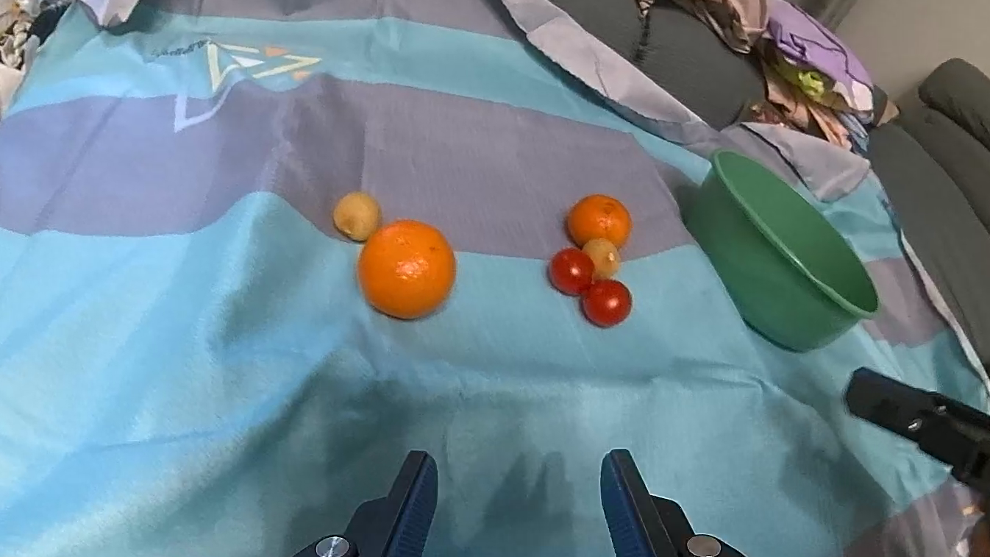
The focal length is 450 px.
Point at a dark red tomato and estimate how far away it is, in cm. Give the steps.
Location: (607, 299)
Endpoints: (582, 303), (632, 303)
Size in pixels = 632 - 582 = 50 px
True size ≈ 2.9 cm
Depth = focal length × true size / size in pixels = 450 × 2.9 / 50 = 26.1 cm
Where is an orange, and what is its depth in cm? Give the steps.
Location: (407, 260)
Endpoints: (357, 269), (455, 269)
Size in pixels = 455 - 357 = 98 px
True size ≈ 4.4 cm
Depth = focal length × true size / size in pixels = 450 × 4.4 / 98 = 20.2 cm
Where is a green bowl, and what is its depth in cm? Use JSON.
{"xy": [795, 279], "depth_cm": 27.4}
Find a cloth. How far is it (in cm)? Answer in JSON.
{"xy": [187, 385], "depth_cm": 12.2}
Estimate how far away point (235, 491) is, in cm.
11.6
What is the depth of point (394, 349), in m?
0.194
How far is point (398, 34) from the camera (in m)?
0.430
